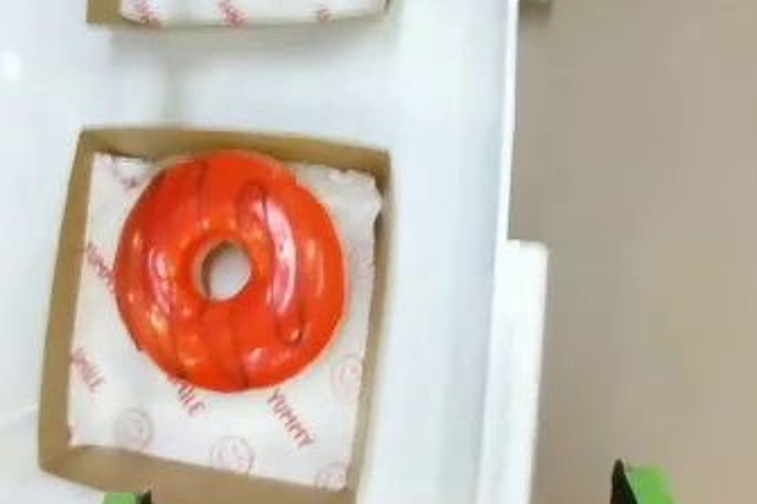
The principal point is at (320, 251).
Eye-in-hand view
Q: Where is the donut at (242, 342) located with respect to the camera? Answer as x, y, z in mm, with axes x right, y down, z forward.
A: -29, 33, 299
